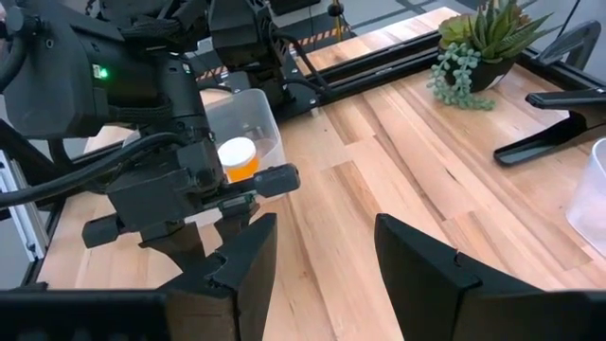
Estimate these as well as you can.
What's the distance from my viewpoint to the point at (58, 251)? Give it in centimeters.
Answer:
It's roughly 40.6 centimeters from the lens.
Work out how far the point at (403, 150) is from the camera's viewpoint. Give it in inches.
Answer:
15.5 inches, roughly.
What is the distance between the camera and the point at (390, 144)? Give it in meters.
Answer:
Somewhere near 0.404 meters.
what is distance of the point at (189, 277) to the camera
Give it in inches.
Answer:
About 2.5 inches.
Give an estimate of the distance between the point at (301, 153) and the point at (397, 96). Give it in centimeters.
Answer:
roughly 17.6 centimeters
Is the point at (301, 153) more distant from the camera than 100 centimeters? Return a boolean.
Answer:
False
